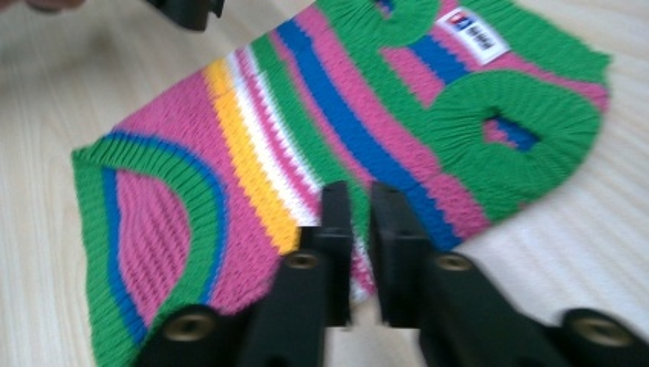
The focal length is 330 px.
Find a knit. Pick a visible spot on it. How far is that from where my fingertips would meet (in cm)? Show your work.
Where the fingertips would meet: pixel (350, 202), depth ≈ 11.2 cm
Knit: pixel (357, 100), depth ≈ 17.1 cm
Ahead = object depth − fingertip depth = 17.1 − 11.2 = 5.9 cm
Right of the fingertips ≈ 0.8 cm
Down from the fingertips ≈ -4.9 cm
Distance = √(ahead² + right² + down²) = √(5.9² + 0.8² + (-4.9)²) = 7.7 cm
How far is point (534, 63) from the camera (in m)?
0.154
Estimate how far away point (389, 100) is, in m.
0.166
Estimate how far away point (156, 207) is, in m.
0.174
